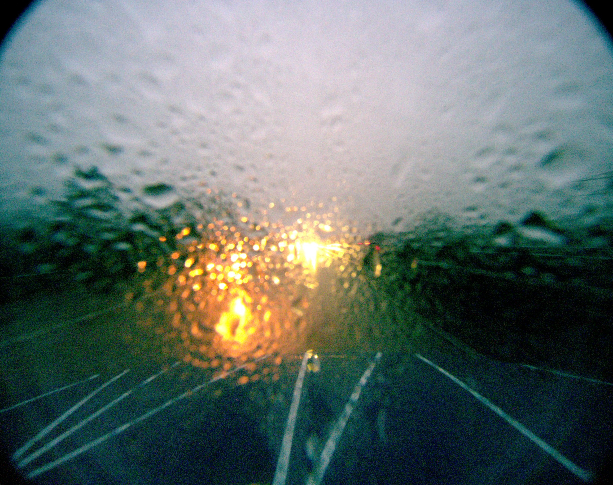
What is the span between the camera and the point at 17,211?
17.6m

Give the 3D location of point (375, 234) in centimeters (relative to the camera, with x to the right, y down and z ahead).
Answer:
(2225, -331, 7085)

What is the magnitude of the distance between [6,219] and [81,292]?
17099 millimetres

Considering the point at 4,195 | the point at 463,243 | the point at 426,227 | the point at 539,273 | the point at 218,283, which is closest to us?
the point at 539,273

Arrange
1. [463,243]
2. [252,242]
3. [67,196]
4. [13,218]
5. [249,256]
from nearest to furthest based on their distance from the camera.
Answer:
[249,256], [13,218], [463,243], [67,196], [252,242]

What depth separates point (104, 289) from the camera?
877cm

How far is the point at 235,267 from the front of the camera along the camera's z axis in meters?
8.87

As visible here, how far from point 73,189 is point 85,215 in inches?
288

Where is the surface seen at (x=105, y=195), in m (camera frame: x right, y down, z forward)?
(-38.18, -9.37, 40.64)

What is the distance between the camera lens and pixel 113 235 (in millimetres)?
13207

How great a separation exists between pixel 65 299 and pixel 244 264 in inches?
234

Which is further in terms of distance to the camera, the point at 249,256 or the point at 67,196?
the point at 67,196

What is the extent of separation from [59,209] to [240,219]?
95.6 feet

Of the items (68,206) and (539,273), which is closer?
(539,273)

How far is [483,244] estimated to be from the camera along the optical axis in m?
25.2

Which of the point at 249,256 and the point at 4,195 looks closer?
the point at 249,256

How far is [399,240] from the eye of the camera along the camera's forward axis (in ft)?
166

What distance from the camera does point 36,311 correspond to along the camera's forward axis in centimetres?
599

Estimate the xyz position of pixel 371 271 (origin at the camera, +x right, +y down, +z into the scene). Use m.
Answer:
(3.12, 1.30, 10.51)

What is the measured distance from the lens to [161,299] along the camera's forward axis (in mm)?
6836

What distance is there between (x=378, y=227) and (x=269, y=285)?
6653cm

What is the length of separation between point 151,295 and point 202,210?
32.9 m

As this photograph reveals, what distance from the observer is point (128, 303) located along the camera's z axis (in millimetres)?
6435
